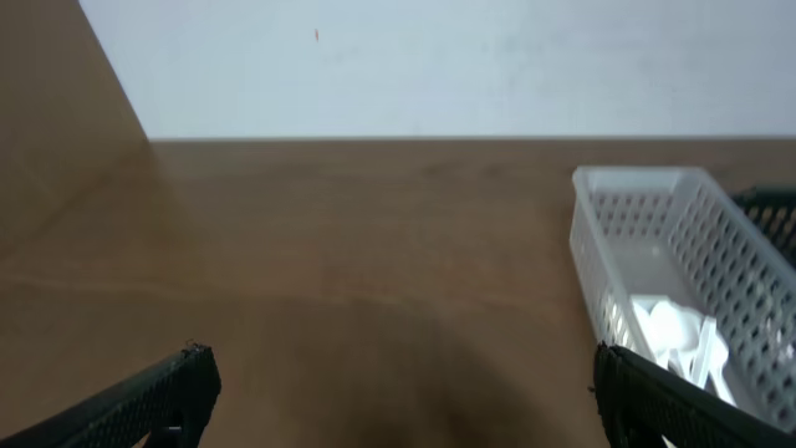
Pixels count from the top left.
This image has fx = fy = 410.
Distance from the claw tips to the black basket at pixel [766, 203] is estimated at 44.5 cm.
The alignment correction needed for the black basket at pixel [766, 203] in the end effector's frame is 34.2 cm to the right and 7.4 cm down.
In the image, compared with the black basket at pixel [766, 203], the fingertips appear lower.
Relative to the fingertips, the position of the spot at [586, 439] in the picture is lower.
